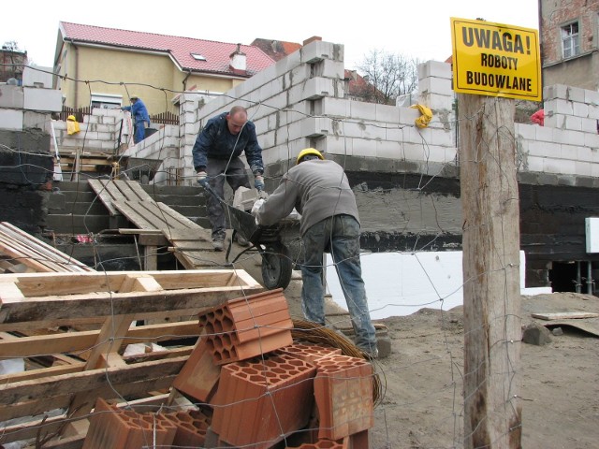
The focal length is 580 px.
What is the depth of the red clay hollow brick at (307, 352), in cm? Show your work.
Edge pixels: (281, 350), (341, 354)
Physical span ~ 33.3 cm
Span in the image = sqrt((341 - 281)**2 + (354 - 350)**2) = 60 px
Distance = focal length * physical span / span in the image = 580 * 33.3 / 60 = 321.9 cm
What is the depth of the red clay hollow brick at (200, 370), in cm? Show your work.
Edge pixels: (204, 338), (175, 389)
Physical span ~ 29.8 cm
Span in the image = sqrt((204 - 175)**2 + (389 - 338)**2) = 59 px
Distance = focal length * physical span / span in the image = 580 * 29.8 / 59 = 292.9 cm
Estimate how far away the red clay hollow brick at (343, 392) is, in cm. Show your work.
Edge pixels: (340, 355), (340, 439)
Physical span ~ 39.1 cm
Span in the image = 439 - 355 = 84 px
Distance = focal length * physical span / span in the image = 580 * 39.1 / 84 = 270.0 cm
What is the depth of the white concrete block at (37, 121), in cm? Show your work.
Edge pixels: (22, 119), (50, 122)
Physical span ~ 30.3 cm
Span in the image = sqrt((50 - 22)**2 + (122 - 119)**2) = 28 px
Distance = focal length * physical span / span in the image = 580 * 30.3 / 28 = 627.6 cm
